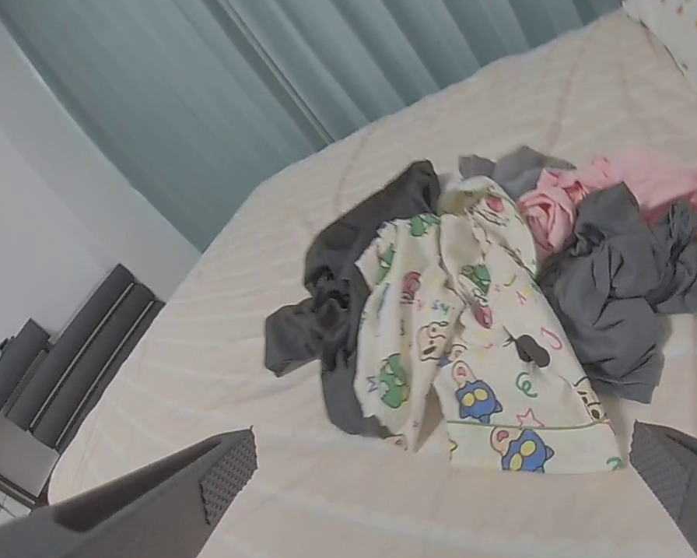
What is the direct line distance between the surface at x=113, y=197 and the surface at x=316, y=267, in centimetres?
269.4 cm
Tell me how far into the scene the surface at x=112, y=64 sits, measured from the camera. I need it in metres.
1.970 m
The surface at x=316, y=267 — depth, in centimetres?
52.2 cm
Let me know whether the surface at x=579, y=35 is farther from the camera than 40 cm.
yes
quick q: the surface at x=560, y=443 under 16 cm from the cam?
no
